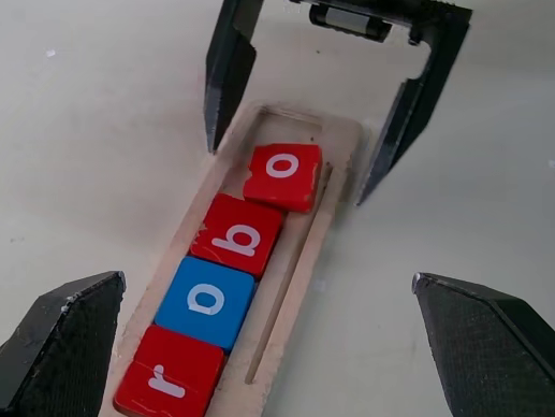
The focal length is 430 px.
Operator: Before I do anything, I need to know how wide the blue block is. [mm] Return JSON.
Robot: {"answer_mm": 31}
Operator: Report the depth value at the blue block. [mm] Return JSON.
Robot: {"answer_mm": 161}
